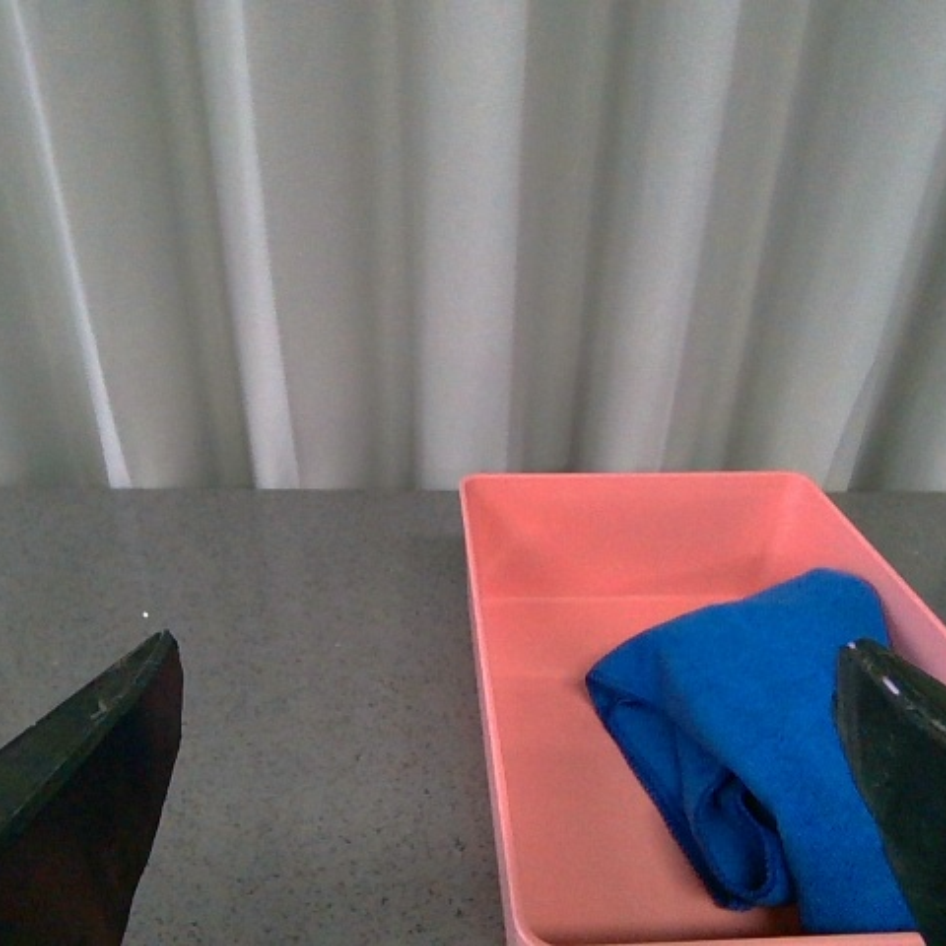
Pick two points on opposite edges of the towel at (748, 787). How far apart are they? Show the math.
Real span ≈ 15.7 cm
Edges: (731, 604), (760, 904)
Span in pixels = √((760 − 731)² + (904 − 604)²) = 301 px
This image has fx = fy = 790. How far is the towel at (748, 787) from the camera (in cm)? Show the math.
Distance from the camera = focal length × real span / span in pixels = 790 × 15.7 / 301 = 41.2 cm
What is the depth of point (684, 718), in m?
0.405
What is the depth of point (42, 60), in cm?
53.6
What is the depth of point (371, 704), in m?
0.488
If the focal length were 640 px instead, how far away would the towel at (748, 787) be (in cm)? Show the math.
Distance from the camera = focal length × real span / span in pixels = 640 × 15.7 / 301 = 33.4 cm
